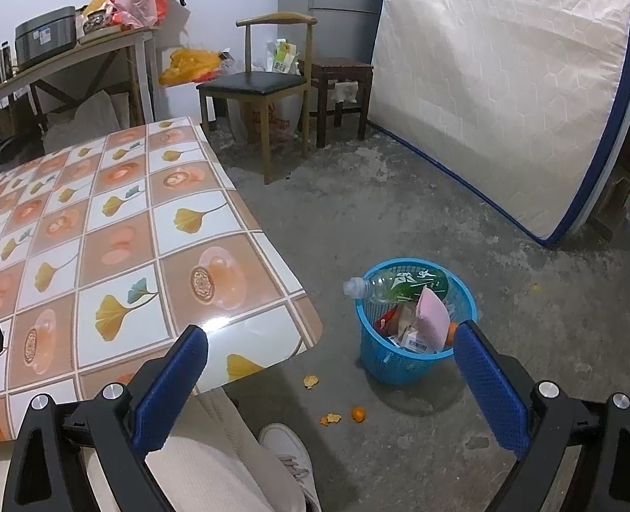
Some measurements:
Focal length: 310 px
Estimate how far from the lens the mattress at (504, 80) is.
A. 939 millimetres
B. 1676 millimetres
A

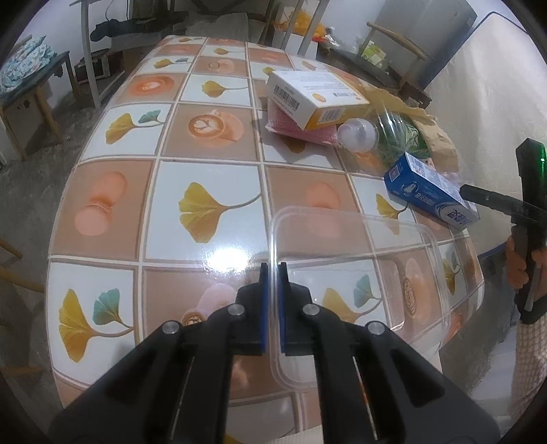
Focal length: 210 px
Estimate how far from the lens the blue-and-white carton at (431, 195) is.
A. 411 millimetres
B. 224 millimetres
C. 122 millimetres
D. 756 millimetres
B

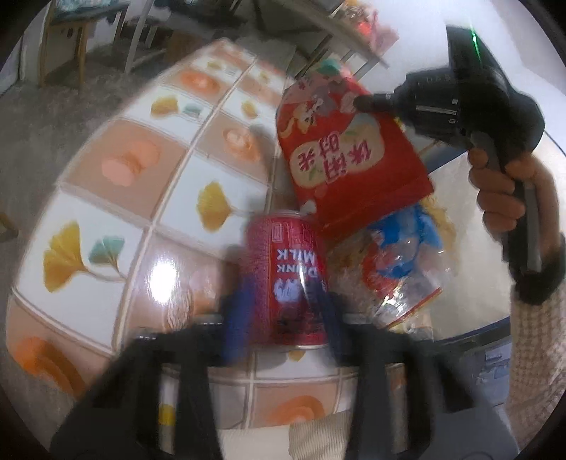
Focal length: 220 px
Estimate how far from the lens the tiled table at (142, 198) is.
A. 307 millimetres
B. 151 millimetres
B

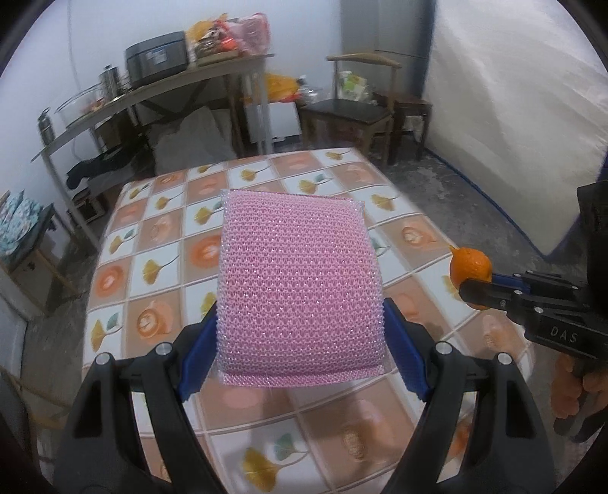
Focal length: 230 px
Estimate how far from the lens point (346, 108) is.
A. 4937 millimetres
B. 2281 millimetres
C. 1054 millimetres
C

